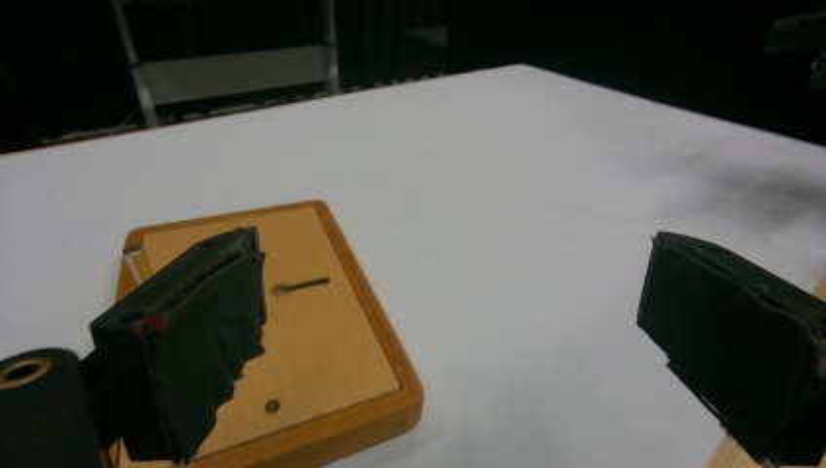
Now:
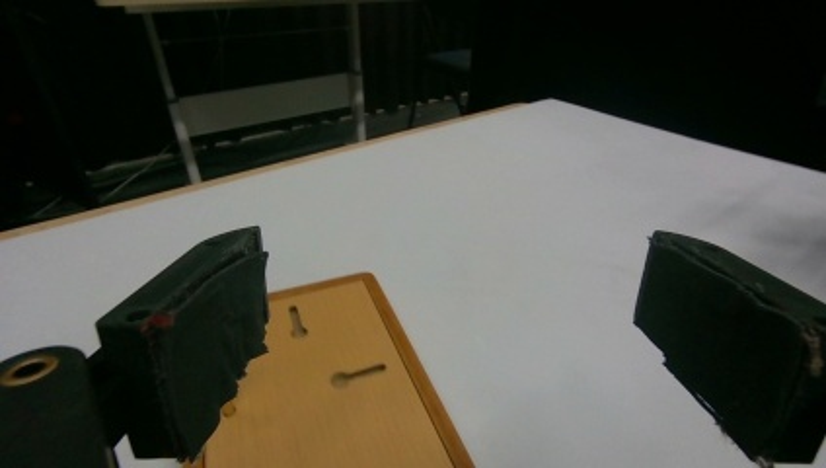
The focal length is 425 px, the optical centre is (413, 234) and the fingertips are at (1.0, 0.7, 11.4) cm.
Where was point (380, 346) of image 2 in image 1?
[326, 262]
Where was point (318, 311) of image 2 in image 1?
[265, 231]
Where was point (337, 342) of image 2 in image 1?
[281, 258]
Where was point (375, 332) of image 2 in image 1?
[321, 250]
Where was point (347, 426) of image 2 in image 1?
[284, 330]
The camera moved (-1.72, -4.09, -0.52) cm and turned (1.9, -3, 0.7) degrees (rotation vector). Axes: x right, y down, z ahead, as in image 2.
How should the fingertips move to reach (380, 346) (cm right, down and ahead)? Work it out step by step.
Same point in image 1: (326, 262)
Lens distortion: small
Without the rotation = (326, 262) rotated by (-1.9, 3, -0.7) degrees = (349, 277)
Shift in y = 277 − 346 = -69 px
Pixels from centre = 277 − 234 = 43 px
Depth = (focal length × move down − pixels from centre × move ahead) / shift = (425 × (-4.09) − 43 × (-0.52)) / (-69) = (-1738.25 − (-22.36)) / (-69) = -1715.89 / (-69) = 24.9 cm
Right of the camera = (x − centre x) × depth / focal length = (380 − 413) × 24.9 / 425 = -1.9 cm
Down from the camera = (y − centre y) × depth / focal length = (346 − 234) × 24.9 / 425 = 6.6 cm
From the fingertips = (right, down, depth) − fingertips = (-1.9, 6.6, 24.9) − (1.0, 0.7, 11.4) = (-2.9, 5.9, 13.5) cm
Between the fingers? no
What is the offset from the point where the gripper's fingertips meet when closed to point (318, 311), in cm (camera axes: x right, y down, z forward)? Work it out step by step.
Same point in image 1: (265, 231)
Lens distortion: small
Without the rotation = (265, 231) rotated by (-1.9, 3, -0.7) degrees = (290, 247)
Shift in y = 247 − 311 = -64 px
Pixels from centre = 247 − 234 = 13 px
Depth = (focal length × move down − pixels from centre × move ahead) / shift = (425 × (-4.09) − 13 × (-0.52)) / (-64) = (-1738.25 − (-6.76)) / (-64) = -1731.49 / (-64) = 27.1 cm
Right of the camera = (x − centre x) × depth / focal length = (318 − 413) × 27.1 / 425 = -6.1 cm
Down from the camera = (y − centre y) × depth / focal length = (311 − 234) × 27.1 / 425 = 4.9 cm
From the fingertips = (right, down, depth) − fingertips = (-6.1, 4.9, 27.1) − (1.0, 0.7, 11.4) = (-7.1, 4.2, 15.7) cm
Between the fingers? no
